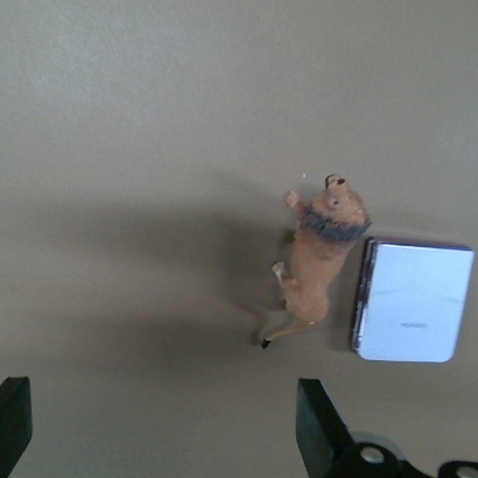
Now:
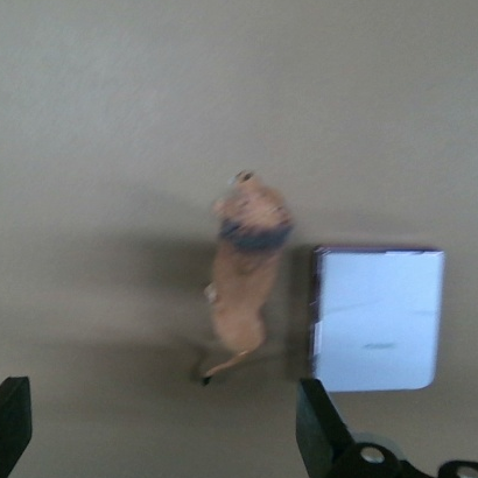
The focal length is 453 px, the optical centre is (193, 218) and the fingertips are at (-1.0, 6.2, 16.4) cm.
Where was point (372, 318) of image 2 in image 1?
[411, 302]
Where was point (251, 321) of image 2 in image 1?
[322, 297]
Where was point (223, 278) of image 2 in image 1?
[302, 260]
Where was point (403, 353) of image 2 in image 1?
[432, 332]
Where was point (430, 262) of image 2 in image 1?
[463, 259]
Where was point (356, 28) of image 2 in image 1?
[423, 52]
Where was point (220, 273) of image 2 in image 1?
[300, 256]
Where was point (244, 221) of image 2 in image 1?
[335, 217]
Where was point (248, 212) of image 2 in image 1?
[339, 210]
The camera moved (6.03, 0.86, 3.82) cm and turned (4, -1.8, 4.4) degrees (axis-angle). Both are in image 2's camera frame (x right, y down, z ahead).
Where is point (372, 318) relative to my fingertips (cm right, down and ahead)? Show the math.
Same point in image 1: (411, 302)
Lens distortion: small
Without the rotation = (411, 302) rotated by (-4, 1.8, -4.4) degrees = (439, 319)
Shift in x = 439 - 372 = 67 px
Pixels from centre = 439 - 193 = 246 px
Depth = (focal length × move right - pixels from centre × move ahead) / shift = (453 × 6.03 - 246 × 3.82) / 67 = (2731.59 - 939.72) / 67 = 1791.87 / 67 = 26.7 cm
Right of the camera = (x - centre x) × depth / focal length = (372 - 193) × 26.7 / 453 = 10.6 cm
Down from the camera = (y - centre y) × depth / focal length = (318 - 218) × 26.7 / 453 = 5.9 cm
Offset = (right, down, depth) - fingertips = (10.6, 5.9, 26.7) - (-1.0, 6.2, 16.4) = (11.6, -0.3, 10.3) cm
Between the fingers? no
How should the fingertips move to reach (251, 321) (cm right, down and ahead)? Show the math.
Same point in image 1: (322, 297)
Lens distortion: small
Without the rotation = (322, 297) rotated by (-4, 1.8, -4.4) degrees = (347, 320)
Shift in x = 347 - 251 = 96 px
Pixels from centre = 347 - 193 = 154 px
Depth = (focal length × move right - pixels from centre × move ahead) / shift = (453 × 6.03 - 154 × 3.82) / 96 = (2731.59 - 588.28) / 96 = 2143.31 / 96 = 22.3 cm
Right of the camera = (x - centre x) × depth / focal length = (251 - 193) × 22.3 / 453 = 2.9 cm
Down from the camera = (y - centre y) × depth / focal length = (321 - 218) × 22.3 / 453 = 5.1 cm
Offset = (right, down, depth) - fingertips = (2.9, 5.1, 22.3) - (-1.0, 6.2, 16.4) = (3.9, -1.1, 5.9) cm
Between the fingers? no
